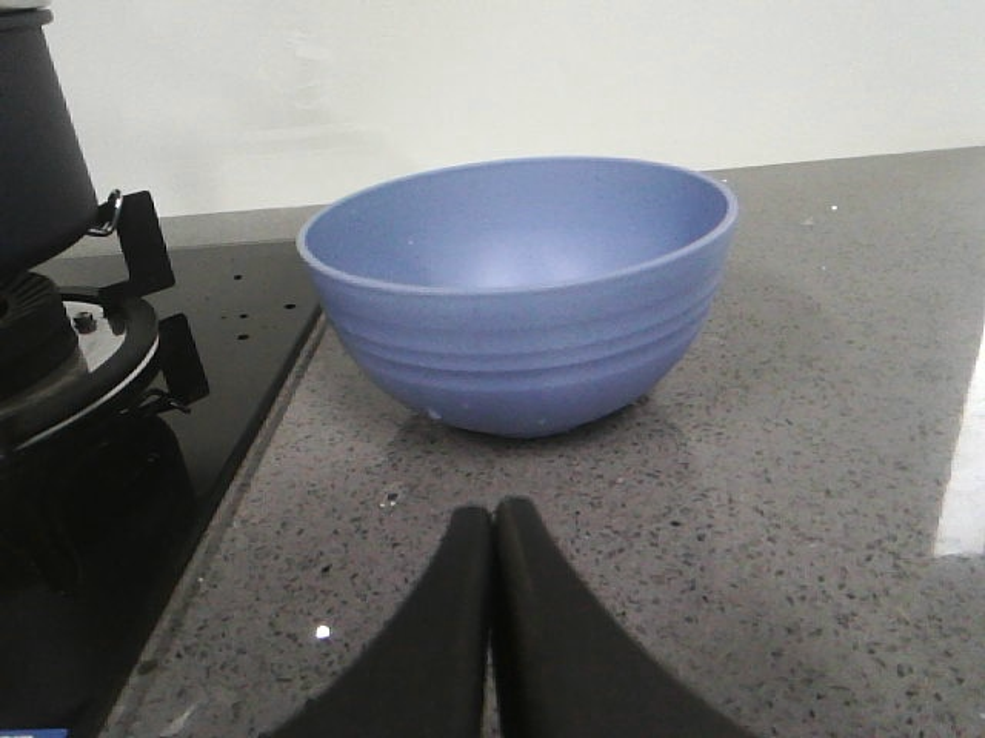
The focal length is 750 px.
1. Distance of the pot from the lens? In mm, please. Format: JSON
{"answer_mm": 272}
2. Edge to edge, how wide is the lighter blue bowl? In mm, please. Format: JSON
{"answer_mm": 121}
